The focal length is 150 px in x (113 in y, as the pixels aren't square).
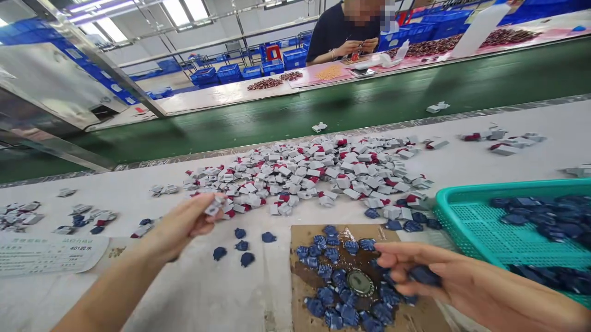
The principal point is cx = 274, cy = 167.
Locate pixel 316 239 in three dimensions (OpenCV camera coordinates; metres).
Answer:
(0.063, 0.143, 0.220)

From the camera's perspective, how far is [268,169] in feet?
0.945

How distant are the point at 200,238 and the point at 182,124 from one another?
651 mm

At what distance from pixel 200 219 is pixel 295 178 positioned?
7.00 inches

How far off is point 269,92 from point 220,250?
0.812 metres

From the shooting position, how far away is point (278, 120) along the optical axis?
58.4cm

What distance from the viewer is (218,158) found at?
0.401m

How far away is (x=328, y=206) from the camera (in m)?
0.250

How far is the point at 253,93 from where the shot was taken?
29.26 inches

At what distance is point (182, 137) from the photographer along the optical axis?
633 mm

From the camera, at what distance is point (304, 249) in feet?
0.707

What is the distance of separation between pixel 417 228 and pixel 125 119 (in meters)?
1.338

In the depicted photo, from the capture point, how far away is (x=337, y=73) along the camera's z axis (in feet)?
2.366

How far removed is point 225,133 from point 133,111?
819 millimetres

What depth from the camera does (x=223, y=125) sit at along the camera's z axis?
602mm

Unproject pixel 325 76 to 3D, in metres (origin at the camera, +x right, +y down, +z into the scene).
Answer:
(0.246, -0.600, 0.715)

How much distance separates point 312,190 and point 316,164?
0.213 ft

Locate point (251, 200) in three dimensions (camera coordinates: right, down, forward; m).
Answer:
(-0.043, 0.078, 0.265)
